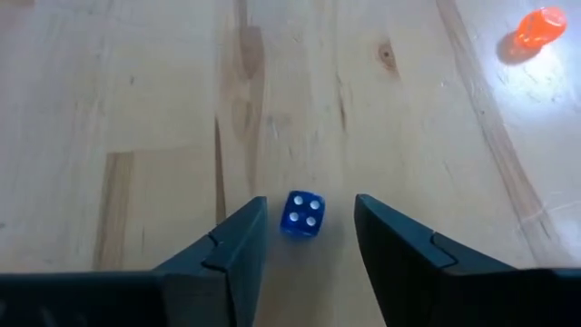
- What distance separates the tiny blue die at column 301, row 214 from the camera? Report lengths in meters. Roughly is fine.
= 0.10
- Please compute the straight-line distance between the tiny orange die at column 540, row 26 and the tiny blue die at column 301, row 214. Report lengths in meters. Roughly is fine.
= 0.16
